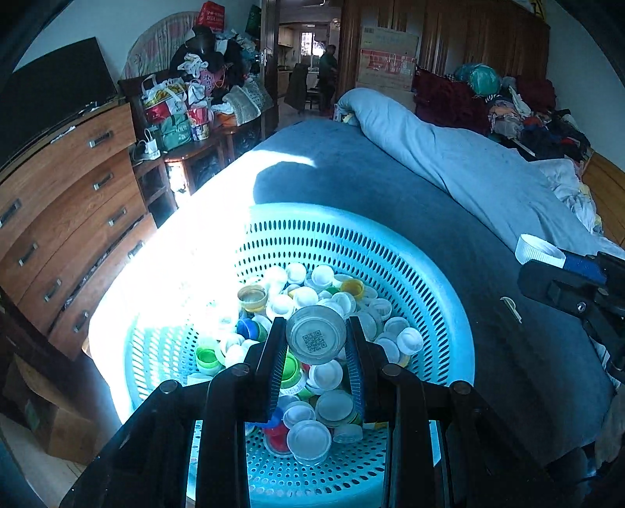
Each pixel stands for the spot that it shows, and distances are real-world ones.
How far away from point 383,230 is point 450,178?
55.9 cm

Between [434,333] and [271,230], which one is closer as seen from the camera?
[434,333]

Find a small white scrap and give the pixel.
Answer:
[511,307]

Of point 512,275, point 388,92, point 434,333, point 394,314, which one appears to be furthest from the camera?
point 388,92

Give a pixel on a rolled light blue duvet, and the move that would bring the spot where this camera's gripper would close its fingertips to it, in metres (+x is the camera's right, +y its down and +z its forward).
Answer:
[468,167], offset (0.572, -0.387, 0.559)

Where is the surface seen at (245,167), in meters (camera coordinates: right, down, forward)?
(-0.194, -0.282, 0.642)

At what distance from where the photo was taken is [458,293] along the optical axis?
366 millimetres

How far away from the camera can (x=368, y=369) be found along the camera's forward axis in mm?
76

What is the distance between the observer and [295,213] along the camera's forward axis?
0.294m

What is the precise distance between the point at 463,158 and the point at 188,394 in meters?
1.037

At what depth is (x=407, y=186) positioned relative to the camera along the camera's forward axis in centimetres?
63.6

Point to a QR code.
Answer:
(315,339)

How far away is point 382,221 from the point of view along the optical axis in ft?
1.634

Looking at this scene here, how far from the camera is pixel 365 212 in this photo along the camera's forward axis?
51.8 cm

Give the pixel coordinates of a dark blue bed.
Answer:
(390, 183)

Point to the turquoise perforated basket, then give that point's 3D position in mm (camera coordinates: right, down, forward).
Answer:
(425, 285), at (118, 22, 231)

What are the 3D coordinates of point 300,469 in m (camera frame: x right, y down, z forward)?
(-0.010, 0.180, 0.153)

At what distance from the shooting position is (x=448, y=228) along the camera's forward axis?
506 mm

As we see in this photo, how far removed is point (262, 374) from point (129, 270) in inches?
9.35

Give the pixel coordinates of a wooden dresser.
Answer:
(58, 218)

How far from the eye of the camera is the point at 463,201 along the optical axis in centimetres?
59.6

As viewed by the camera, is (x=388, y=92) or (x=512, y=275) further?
(x=388, y=92)

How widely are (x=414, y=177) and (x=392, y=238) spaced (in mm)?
549
